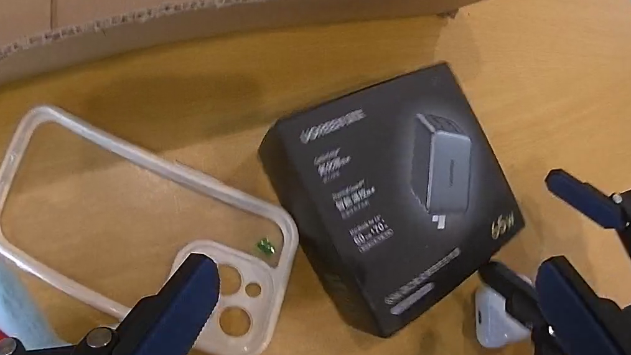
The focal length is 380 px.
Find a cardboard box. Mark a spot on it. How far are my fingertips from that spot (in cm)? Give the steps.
Where the fingertips would meet: at (372, 238), depth ≈ 13.1 cm
Cardboard box: at (388, 176), depth ≈ 16.8 cm
Forward = object depth - fingertip depth = 16.8 - 13.1 = 3.7 cm
Right of the fingertips ≈ 0.7 cm
Down from the fingertips ≈ -1.8 cm
Straight-line distance = √(forward² + right² + down²) = √(3.7² + 0.7² + (-1.8)²) = 4.2 cm
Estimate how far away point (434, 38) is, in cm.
25.8
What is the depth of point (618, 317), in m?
0.07
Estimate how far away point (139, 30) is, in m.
0.12
